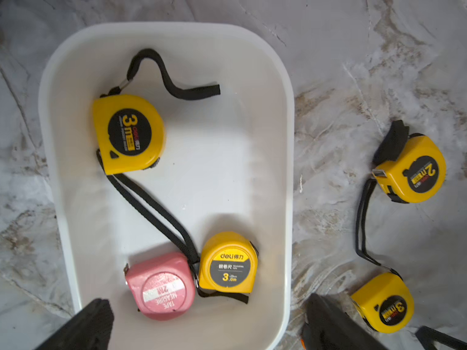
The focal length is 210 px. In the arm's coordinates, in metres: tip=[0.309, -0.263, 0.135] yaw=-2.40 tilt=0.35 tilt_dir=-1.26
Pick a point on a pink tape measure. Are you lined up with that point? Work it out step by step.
Pink tape measure: pixel (161, 291)
Where the gripper would land: (192, 224)
Offset right in the image ≈ -0.032 m
Offset up in the image ≈ -0.054 m
Image right, in the arm's axes = (cos(yaw), sin(yaw)) = (cos(-2.40), sin(-2.40)) = (-0.737, -0.675)
Image up, in the arm's axes = (-sin(yaw), cos(yaw)) = (0.675, -0.737)
Move = offset right * image right + offset up * image up = -0.032 * (-0.737, -0.675) + (-0.054) * (0.675, -0.737) = (-0.013, 0.061) m
Goal = tip + move = (0.309, -0.263) + (-0.013, 0.061) = (0.296, -0.202) m
Distance to move = sqrt((-0.013)^2 + 0.061^2) = 0.062 m
Lined up (within 0.02 m)? 0.062 >= 0.02, so no
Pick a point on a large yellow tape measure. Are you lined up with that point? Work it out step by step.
Large yellow tape measure: pixel (128, 133)
Where the gripper would land: (192, 224)
Offset right in the image ≈ -0.052 m
Offset up in the image ≈ 0.083 m
Image right, in the arm's axes = (cos(yaw), sin(yaw)) = (cos(-2.40), sin(-2.40)) = (-0.737, -0.675)
Image up, in the arm's axes = (-sin(yaw), cos(yaw)) = (0.675, -0.737)
Move = offset right * image right + offset up * image up = -0.052 * (-0.737, -0.675) + 0.083 * (0.675, -0.737) = (0.094, -0.026) m
Goal = tip + move = (0.309, -0.263) + (0.094, -0.026) = (0.403, -0.289) m
Distance to move = sqrt(0.094^2 + (-0.026)^2) = 0.098 m
Lined up (within 0.02 m)? 0.098 >= 0.02, so no
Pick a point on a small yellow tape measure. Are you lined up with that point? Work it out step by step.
Small yellow tape measure: pixel (227, 262)
Where the gripper would land: (192, 224)
Offset right in the image ≈ 0.031 m
Offset up in the image ≈ -0.027 m
Image right, in the arm's axes = (cos(yaw), sin(yaw)) = (cos(-2.40), sin(-2.40)) = (-0.737, -0.675)
Image up, in the arm's axes = (-sin(yaw), cos(yaw)) = (0.675, -0.737)
Move = offset right * image right + offset up * image up = 0.031 * (-0.737, -0.675) + (-0.027) * (0.675, -0.737) = (-0.041, -0.001) m
Goal = tip + move = (0.309, -0.263) + (-0.041, -0.001) = (0.268, -0.264) m
Distance to move = sqrt((-0.041)^2 + (-0.001)^2) = 0.041 m
Lined up (within 0.02 m)? 0.041 >= 0.02, so no
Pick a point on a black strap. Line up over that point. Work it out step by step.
Black strap: pixel (148, 212)
Where the gripper would land: (192, 224)
Offset right in the image ≈ -0.044 m
Offset up in the image ≈ 0.014 m
Image right, in the arm's axes = (cos(yaw), sin(yaw)) = (cos(-2.40), sin(-2.40)) = (-0.737, -0.675)
Image up, in the arm's axes = (-sin(yaw), cos(yaw)) = (0.675, -0.737)
Move = offset right * image right + offset up * image up = -0.044 * (-0.737, -0.675) + 0.014 * (0.675, -0.737) = (0.042, 0.019) m
Goal = tip + move = (0.309, -0.263) + (0.042, 0.019) = (0.351, -0.244) m
Distance to move = sqrt(0.042^2 + 0.019^2) = 0.046 m
Already lined up (within 0.02 m)? 0.046 >= 0.02, so no
